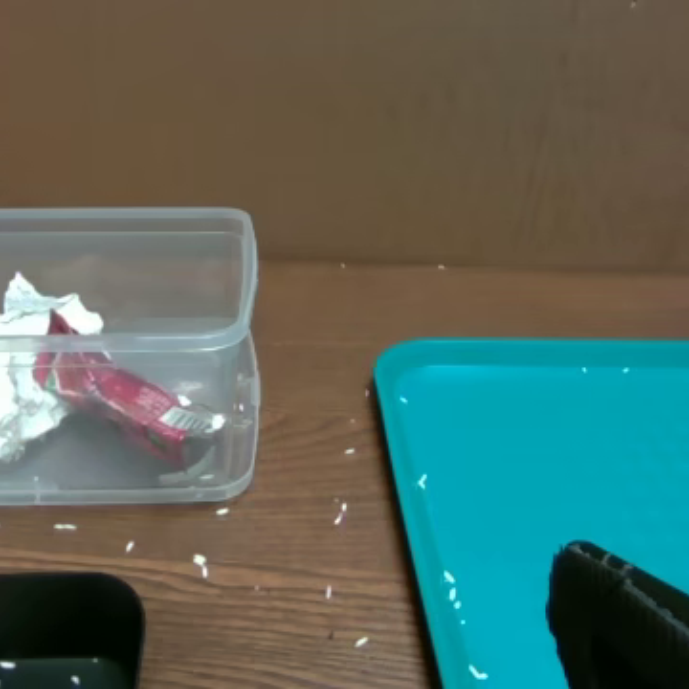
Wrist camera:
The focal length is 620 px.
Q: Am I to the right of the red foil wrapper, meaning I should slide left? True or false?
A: True
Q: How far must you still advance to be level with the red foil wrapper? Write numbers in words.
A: Eight inches
